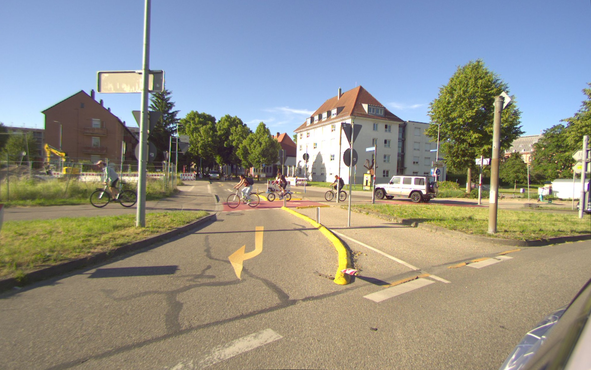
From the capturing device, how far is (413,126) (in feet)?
191

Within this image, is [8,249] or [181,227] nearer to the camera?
[8,249]

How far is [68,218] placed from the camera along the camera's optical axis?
9031 mm

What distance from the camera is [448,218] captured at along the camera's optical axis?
1020 centimetres

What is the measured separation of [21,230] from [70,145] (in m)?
49.3

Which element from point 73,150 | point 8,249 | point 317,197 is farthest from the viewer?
point 73,150

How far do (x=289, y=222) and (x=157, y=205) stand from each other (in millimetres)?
7160

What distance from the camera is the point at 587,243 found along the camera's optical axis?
798cm

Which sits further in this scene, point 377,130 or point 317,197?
point 377,130

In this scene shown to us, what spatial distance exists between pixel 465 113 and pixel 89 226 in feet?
90.6

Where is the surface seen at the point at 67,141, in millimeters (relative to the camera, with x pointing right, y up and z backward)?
(-34433, 5845, -47028)

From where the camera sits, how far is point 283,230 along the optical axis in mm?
8852

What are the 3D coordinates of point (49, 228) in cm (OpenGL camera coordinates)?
(-565, -106, -712)

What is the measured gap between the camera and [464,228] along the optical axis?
869 centimetres

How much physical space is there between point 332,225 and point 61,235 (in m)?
7.03

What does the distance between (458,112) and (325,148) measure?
120 ft

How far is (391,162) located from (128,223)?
53.5 m

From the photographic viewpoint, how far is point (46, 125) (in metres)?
45.9

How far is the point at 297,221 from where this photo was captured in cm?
1048

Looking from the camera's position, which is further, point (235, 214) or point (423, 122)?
point (423, 122)

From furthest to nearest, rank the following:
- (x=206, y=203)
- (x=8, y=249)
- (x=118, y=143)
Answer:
(x=118, y=143) > (x=206, y=203) > (x=8, y=249)

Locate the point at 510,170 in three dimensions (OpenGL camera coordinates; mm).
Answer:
(37655, 1728, -52505)

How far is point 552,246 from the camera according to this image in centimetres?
738
